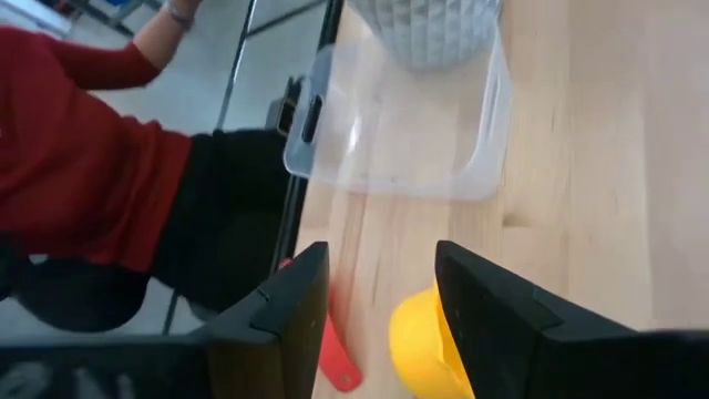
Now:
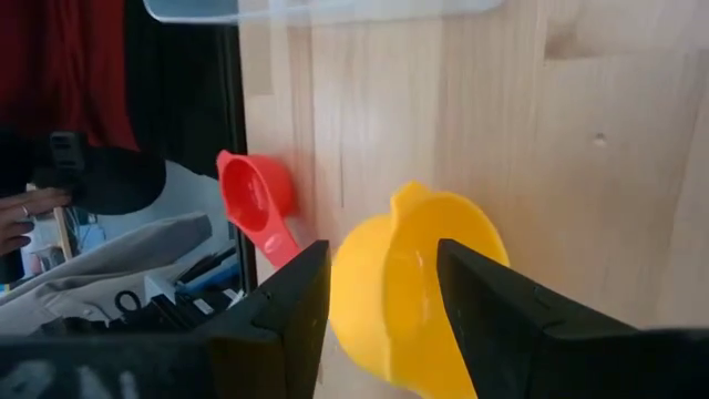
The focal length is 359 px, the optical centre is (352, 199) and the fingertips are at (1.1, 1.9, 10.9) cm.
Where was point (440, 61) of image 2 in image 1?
[448, 222]
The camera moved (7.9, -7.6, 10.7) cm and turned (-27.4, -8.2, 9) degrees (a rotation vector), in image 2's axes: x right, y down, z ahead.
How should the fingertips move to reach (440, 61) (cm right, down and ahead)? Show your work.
Same point in image 1: (448, 222)
Lens distortion: small
Without the rotation = (448, 222) rotated by (27.4, 8.2, -9) degrees = (508, 14)
Shift in x = 508 - 440 = 68 px
Pixels from centre = 508 - 352 = 156 px
Depth = (focal length × move right - pixels from centre × move ahead) / shift = (359 × 7.9 - 156 × 10.7) / 68 = (2836.1 - 1669.2) / 68 = 1166.9 / 68 = 17.2 cm
Right of the camera = (x - centre x) × depth / focal length = (440 - 352) × 17.2 / 359 = 4.2 cm
Down from the camera = (y - centre y) × depth / focal length = (61 - 199) × 17.2 / 359 = -6.6 cm
Offset = (right, down, depth) - fingertips = (4.2, -6.6, 17.2) - (1.1, 1.9, 10.9) = (3.1, -8.5, 6.3) cm
Would closing now pinch that exact spot? no
